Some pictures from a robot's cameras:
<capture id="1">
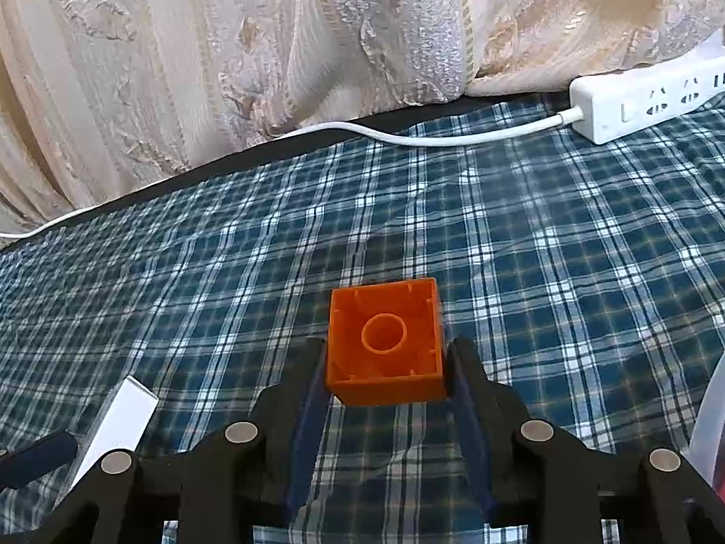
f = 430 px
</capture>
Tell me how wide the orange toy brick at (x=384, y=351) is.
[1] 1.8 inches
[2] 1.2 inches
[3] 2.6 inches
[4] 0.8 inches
[2] 1.2 inches
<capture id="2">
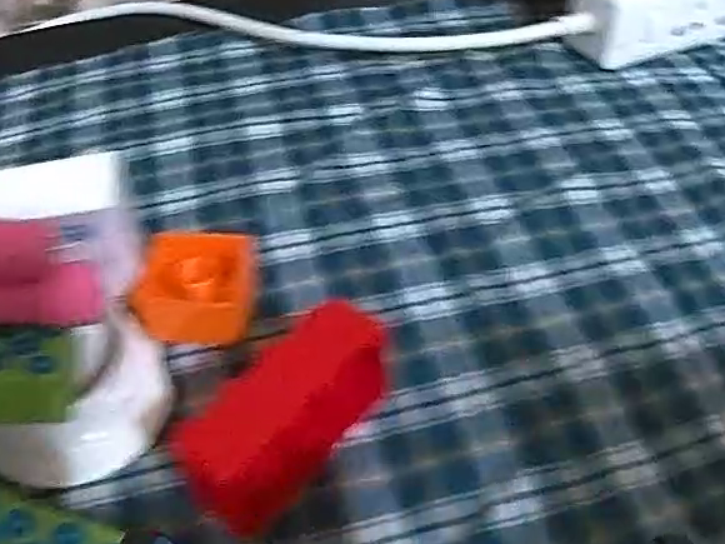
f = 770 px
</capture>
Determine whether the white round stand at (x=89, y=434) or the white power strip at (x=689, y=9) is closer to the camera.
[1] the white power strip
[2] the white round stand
[2] the white round stand
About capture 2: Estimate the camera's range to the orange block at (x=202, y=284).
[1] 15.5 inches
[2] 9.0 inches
[2] 9.0 inches
